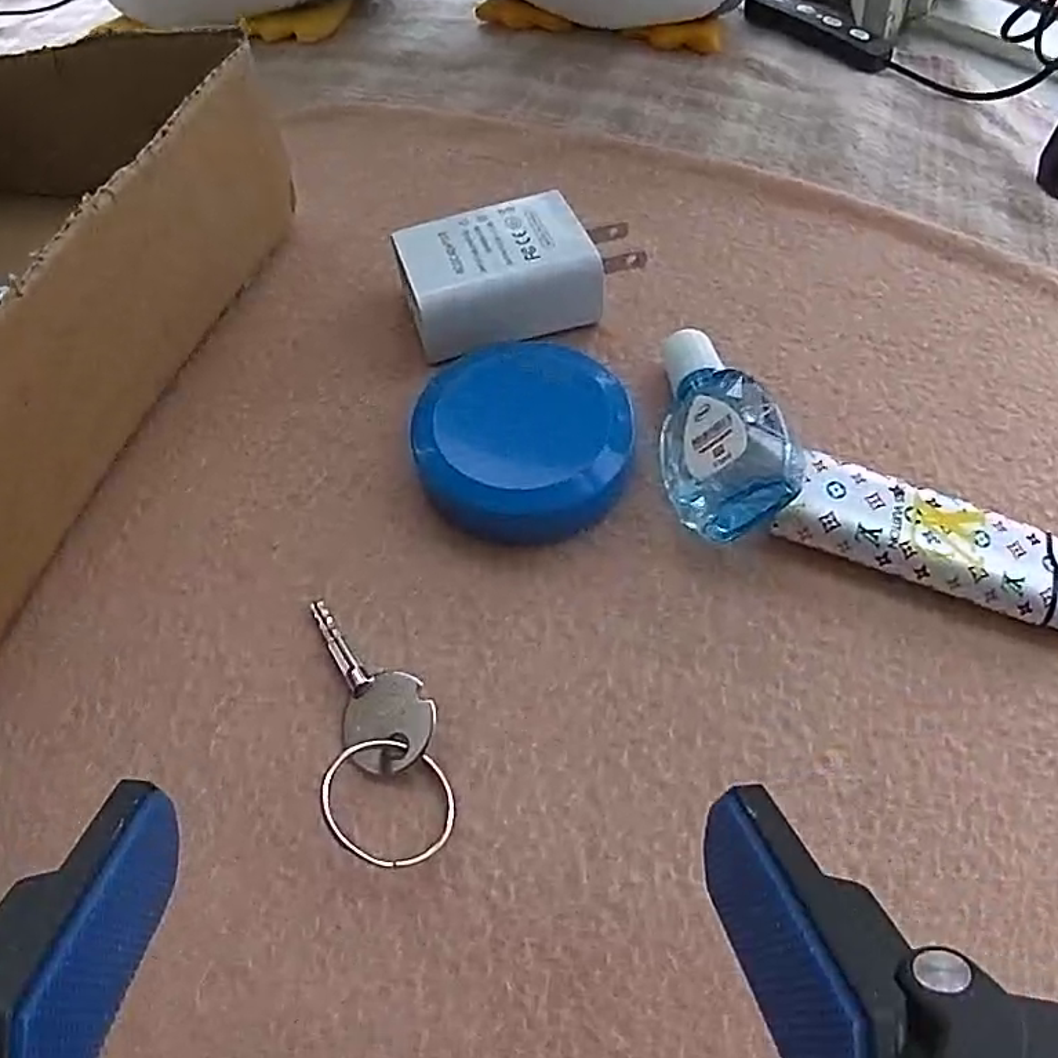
From the camera's spot, on which side of the small eye-drop bottle at <727, 453> should I tell someone to look for the blue round lid at <520, 435>, left or right?
Options: left | right
left
In a left-right mirrored copy of the photo, which side of the small eye-drop bottle at <727, 453> is the blue round lid at <520, 435> on, right or left?
Options: left | right
right
